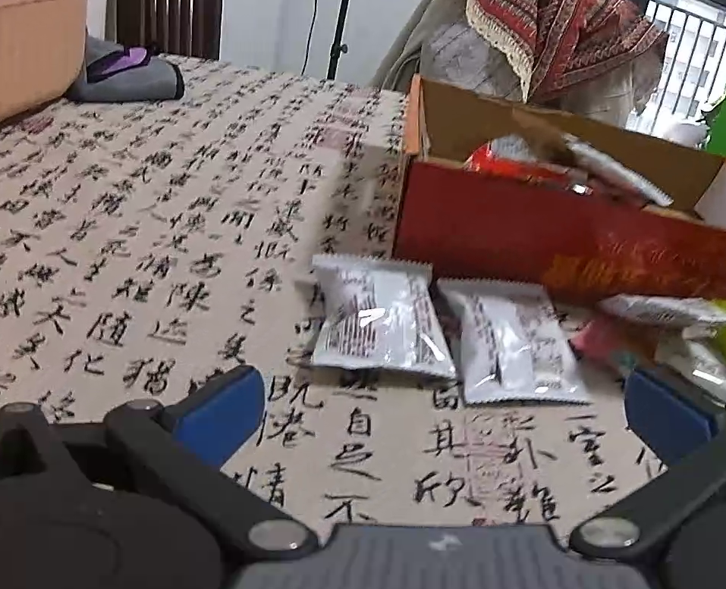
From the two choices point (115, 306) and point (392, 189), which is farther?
point (392, 189)

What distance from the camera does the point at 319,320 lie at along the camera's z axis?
277 mm

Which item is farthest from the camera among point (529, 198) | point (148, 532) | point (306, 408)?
point (529, 198)

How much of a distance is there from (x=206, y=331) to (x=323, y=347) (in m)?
0.057

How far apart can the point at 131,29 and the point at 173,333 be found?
0.747 m

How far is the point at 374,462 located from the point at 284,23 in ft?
5.822

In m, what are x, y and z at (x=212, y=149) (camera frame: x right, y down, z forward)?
(-0.124, -0.113, 0.438)

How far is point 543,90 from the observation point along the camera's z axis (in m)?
1.096

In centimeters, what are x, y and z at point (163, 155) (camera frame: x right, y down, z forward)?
(-15.7, -10.2, 41.1)

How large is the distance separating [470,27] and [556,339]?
102.1cm

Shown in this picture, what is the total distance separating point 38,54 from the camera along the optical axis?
15.84 inches

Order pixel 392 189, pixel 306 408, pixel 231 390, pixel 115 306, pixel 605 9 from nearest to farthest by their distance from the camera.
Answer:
1. pixel 231 390
2. pixel 306 408
3. pixel 115 306
4. pixel 392 189
5. pixel 605 9

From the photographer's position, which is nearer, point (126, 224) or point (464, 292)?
point (464, 292)

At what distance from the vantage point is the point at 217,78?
0.620 meters

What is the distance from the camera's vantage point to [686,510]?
61 mm

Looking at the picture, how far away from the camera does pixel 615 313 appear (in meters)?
0.292

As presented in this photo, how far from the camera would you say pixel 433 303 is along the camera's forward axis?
11.82 inches

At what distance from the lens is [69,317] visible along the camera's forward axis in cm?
24.1

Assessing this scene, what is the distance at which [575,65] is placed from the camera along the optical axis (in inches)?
42.48

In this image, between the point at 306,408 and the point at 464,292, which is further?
the point at 464,292

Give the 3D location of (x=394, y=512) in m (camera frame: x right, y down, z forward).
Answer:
(0.009, 0.077, 0.188)

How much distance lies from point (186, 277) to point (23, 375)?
105 mm

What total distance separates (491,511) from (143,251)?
22.0 cm
